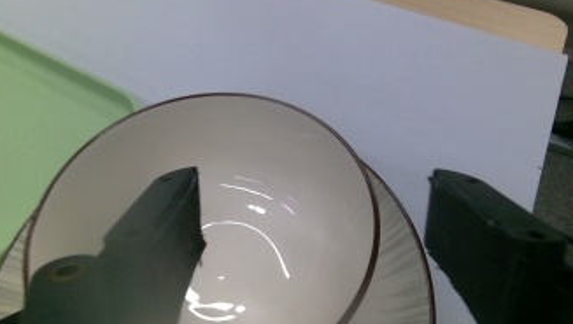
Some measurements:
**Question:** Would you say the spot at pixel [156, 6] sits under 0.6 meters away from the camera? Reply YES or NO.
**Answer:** YES

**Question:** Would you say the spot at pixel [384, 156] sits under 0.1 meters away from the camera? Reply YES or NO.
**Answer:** NO

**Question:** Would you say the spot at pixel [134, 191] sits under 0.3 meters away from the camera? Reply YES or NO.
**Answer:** YES

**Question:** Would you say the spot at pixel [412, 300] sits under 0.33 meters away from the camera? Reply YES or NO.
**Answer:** YES

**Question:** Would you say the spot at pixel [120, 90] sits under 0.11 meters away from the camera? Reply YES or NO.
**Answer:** NO

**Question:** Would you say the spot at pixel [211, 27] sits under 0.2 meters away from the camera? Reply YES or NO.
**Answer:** NO

